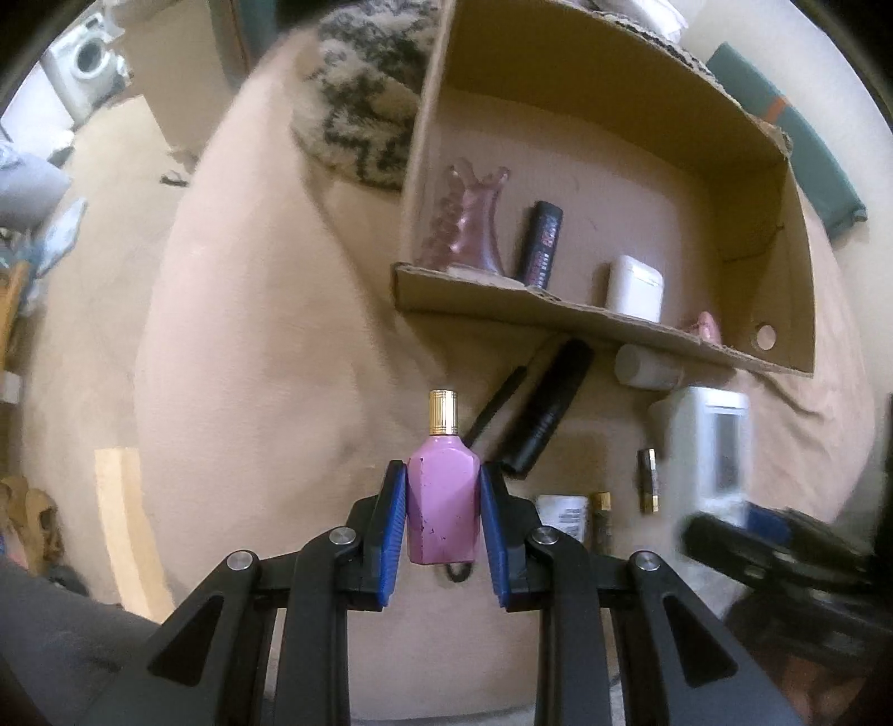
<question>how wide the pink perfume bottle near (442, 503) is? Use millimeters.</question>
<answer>Around 24mm across.</answer>
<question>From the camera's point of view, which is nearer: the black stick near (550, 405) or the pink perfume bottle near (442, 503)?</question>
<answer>the pink perfume bottle</answer>
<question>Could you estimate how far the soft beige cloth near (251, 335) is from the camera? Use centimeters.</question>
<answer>16.5cm.</answer>
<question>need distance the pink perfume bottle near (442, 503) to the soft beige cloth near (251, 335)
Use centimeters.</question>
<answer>13.5cm or so.</answer>
